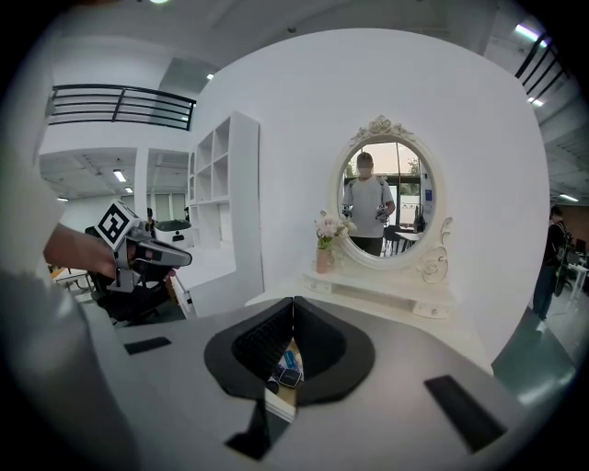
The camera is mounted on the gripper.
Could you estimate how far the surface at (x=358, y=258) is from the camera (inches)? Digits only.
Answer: 25.5
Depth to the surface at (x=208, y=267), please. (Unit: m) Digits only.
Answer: 0.959
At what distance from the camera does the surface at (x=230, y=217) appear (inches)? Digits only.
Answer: 34.3
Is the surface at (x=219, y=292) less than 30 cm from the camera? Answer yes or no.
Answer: no
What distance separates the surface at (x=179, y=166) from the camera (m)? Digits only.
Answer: 2.442
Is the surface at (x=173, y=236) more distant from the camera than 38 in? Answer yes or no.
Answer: yes
